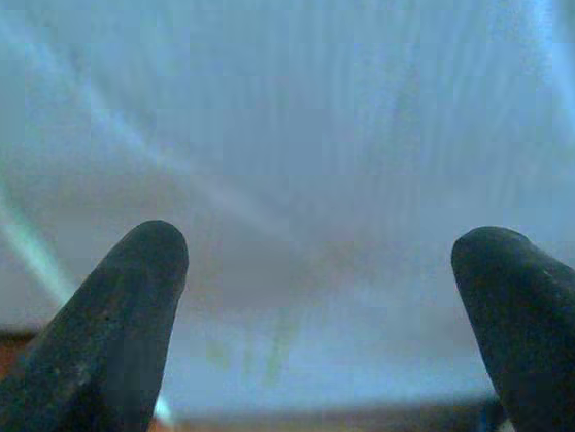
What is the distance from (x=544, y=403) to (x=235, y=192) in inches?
4.60

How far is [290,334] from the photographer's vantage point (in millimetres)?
277

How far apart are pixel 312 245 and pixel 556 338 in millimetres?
126

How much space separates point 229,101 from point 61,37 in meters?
0.05

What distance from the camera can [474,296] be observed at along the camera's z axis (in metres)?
0.09

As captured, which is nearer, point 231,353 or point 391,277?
point 391,277

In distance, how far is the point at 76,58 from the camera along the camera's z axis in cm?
11.7

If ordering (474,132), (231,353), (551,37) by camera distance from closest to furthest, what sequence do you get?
(551,37) → (474,132) → (231,353)

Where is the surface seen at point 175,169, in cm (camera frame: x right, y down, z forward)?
(-4.0, -1.6, 14.9)

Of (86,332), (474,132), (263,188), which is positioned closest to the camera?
(86,332)

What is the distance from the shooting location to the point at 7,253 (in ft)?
0.65

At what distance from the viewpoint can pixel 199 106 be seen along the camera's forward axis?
12.8 centimetres

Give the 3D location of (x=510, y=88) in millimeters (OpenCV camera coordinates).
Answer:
(65, -37, 121)

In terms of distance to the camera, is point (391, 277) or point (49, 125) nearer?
point (49, 125)

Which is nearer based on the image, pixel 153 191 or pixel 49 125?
pixel 49 125

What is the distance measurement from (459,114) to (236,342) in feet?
0.72

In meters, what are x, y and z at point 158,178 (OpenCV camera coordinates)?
(-0.047, -0.013, 0.152)

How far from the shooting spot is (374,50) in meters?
0.11

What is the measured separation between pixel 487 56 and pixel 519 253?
0.06m

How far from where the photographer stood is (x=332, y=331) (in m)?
0.27

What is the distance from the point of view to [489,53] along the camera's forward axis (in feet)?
0.37

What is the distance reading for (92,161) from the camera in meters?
0.15

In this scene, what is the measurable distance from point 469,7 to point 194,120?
0.271ft
